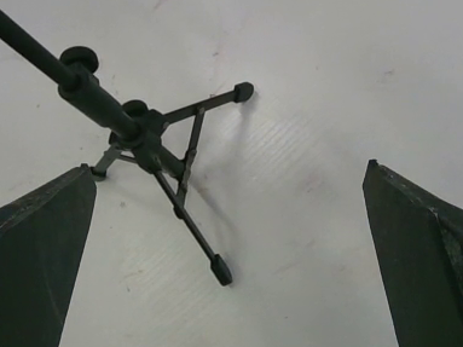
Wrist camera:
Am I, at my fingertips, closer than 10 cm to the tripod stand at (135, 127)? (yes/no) No
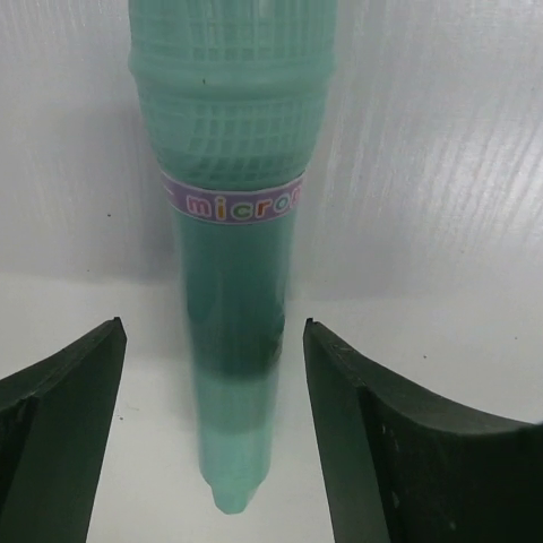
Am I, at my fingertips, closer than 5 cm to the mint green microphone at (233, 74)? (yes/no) No
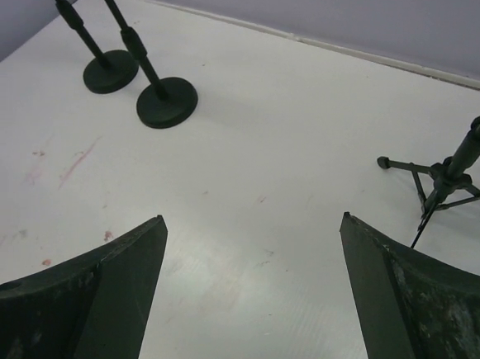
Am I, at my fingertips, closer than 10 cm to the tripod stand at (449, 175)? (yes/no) No
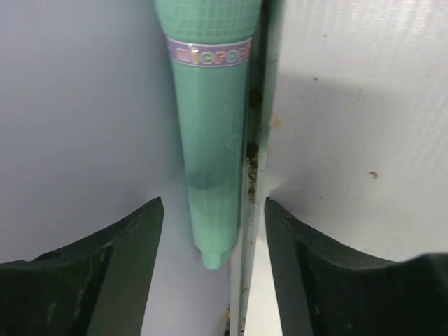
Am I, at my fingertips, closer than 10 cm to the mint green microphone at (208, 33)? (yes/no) Yes
